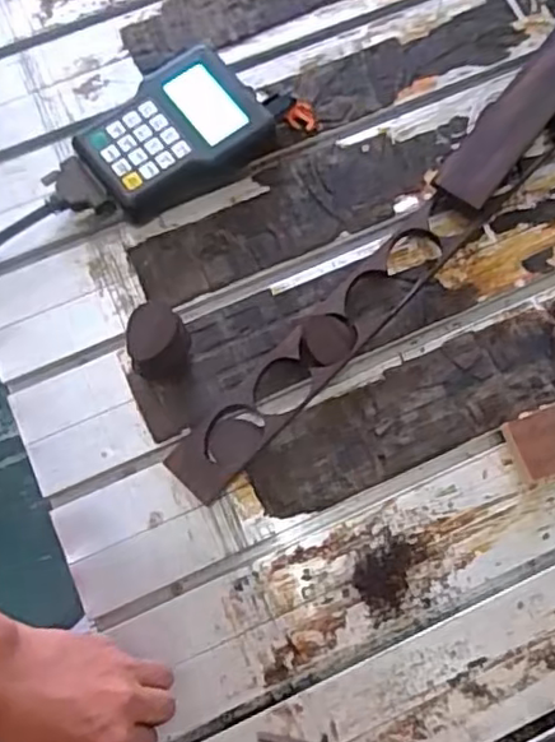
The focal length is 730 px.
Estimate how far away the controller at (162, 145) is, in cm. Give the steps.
Endpoints: (107, 198), (250, 87)
Actual size ≈ 15.4 cm
Apparent size = √((250 - 107)² + (198 - 87)²) = 181 px
Depth = focal length · actual size / apparent size = 730 · 15.4 / 181 = 62.1 cm
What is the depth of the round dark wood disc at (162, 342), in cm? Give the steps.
Endpoints: (159, 301), (159, 383)
Actual size ≈ 6.3 cm
Apparent size = 383 - 301 = 82 px
Depth = focal length · actual size / apparent size = 730 · 6.3 / 82 = 56.1 cm
